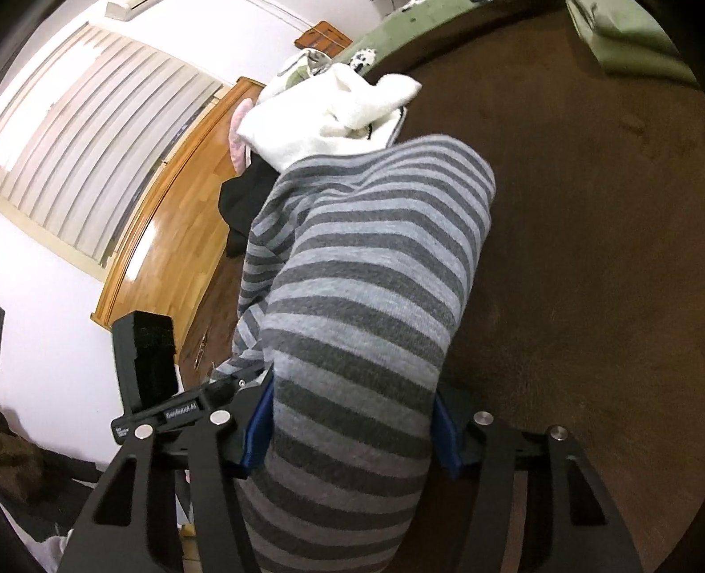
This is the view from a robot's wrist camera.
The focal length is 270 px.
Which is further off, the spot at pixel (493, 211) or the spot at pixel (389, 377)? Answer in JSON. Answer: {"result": "spot at pixel (493, 211)"}
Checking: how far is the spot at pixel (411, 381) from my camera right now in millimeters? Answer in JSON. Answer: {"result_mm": 92}
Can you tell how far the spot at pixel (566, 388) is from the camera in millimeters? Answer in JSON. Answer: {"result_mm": 109}
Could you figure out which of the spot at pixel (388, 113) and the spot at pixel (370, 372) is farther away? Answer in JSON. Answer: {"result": "spot at pixel (388, 113)"}
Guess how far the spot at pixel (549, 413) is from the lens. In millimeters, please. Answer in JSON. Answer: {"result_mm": 110}
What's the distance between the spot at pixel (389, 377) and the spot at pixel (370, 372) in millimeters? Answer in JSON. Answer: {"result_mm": 7}
